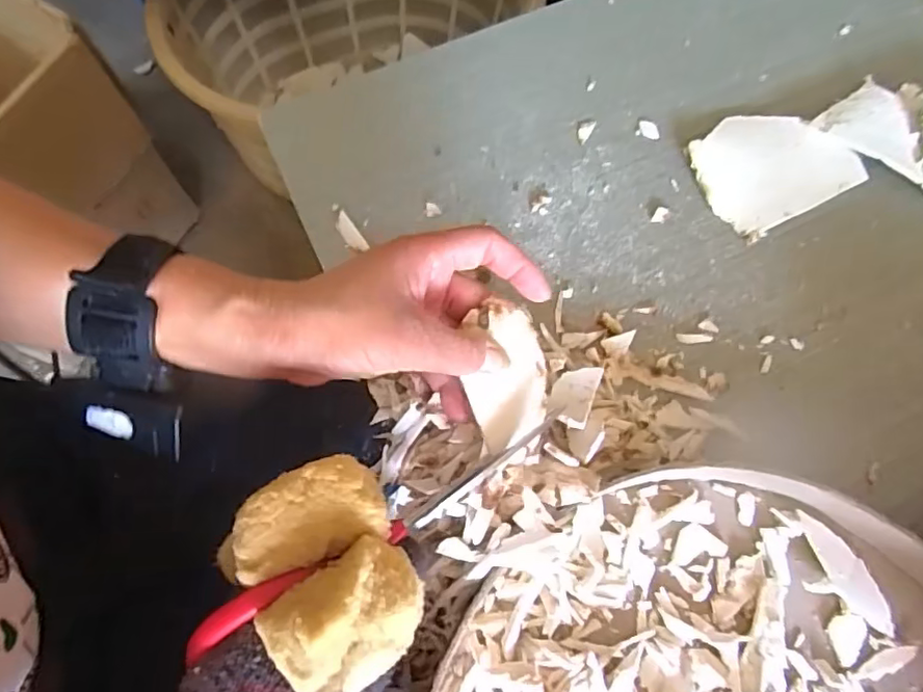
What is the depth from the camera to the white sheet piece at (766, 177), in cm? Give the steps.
Opposite edges: (715, 215), (847, 146)
Real size across the line of sight ~ 10.8 cm
Size in pixels = sqrt((847 - 715)**2 + (215 - 146)**2) = 149 px
Focal length ~ 610 px
Distance = focal length * real size / size in pixels = 610 * 10.8 / 149 = 44.2 cm
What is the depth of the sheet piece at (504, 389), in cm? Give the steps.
Opposite edges: (484, 301), (530, 431)
Real size across the line of sight ~ 6.8 cm
Size in pixels = sqrt((530 - 484)**2 + (431 - 301)**2) = 138 px
Distance = focal length * real size / size in pixels = 610 * 6.8 / 138 = 30.1 cm
